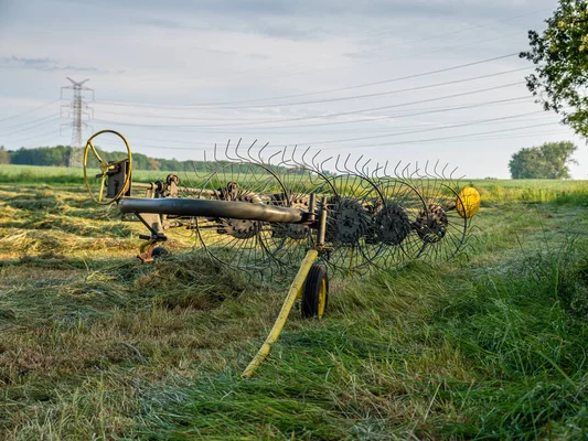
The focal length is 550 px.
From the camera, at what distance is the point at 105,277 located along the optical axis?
19.7 feet

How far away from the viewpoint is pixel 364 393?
2636 mm

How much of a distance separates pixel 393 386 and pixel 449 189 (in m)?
5.28

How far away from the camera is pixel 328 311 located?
16.1 ft

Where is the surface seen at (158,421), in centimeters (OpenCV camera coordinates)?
(-64, 95, 257)

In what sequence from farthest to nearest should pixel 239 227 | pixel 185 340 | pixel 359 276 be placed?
pixel 359 276 → pixel 239 227 → pixel 185 340

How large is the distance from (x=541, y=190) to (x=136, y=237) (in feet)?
77.5

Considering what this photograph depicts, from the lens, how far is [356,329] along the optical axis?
3875mm

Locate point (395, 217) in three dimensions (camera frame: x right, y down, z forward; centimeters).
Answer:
(122, -3, 658)

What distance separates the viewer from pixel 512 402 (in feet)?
7.82

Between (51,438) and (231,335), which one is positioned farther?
(231,335)

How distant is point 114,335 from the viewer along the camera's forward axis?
162 inches

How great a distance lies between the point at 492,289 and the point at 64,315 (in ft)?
12.1

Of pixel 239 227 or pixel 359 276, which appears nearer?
pixel 239 227

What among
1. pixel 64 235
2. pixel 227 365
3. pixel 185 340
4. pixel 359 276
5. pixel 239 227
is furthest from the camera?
pixel 64 235

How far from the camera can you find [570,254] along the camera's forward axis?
5337mm

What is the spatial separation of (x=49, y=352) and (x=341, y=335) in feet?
6.65

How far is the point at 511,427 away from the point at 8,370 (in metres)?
2.94

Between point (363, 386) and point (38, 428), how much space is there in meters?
1.54

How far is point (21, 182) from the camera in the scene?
32.4 m

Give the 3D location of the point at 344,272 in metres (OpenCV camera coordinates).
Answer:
(0.61, 0.63, 6.55)

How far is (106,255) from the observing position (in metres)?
8.57

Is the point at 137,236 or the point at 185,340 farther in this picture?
the point at 137,236
